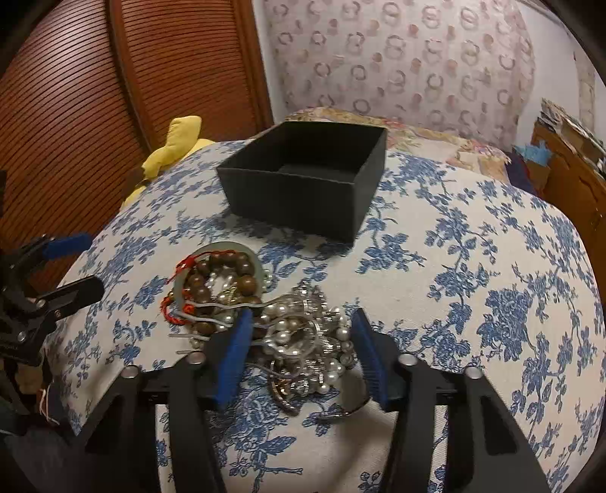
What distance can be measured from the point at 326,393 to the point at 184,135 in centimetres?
71.6

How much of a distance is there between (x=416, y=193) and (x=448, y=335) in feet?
0.50

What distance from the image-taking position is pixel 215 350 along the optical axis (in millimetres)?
80

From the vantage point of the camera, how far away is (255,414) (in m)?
0.11

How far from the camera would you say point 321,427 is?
0.10 metres

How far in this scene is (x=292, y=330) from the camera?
0.406 feet

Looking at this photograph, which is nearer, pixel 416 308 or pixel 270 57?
pixel 416 308

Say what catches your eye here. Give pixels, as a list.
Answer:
- wooden slatted door (113, 95)

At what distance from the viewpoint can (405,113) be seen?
1.58 metres

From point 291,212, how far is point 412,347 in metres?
0.14

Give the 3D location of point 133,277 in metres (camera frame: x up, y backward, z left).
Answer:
(-0.022, -0.197, 0.175)

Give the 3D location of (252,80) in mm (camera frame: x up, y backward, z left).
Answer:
(998, -1032, 281)

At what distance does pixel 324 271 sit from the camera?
0.565 ft

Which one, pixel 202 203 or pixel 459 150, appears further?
pixel 459 150

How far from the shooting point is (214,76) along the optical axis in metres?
0.82

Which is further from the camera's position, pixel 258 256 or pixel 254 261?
pixel 258 256

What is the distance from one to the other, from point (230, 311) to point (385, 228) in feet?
0.47

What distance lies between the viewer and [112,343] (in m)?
0.15
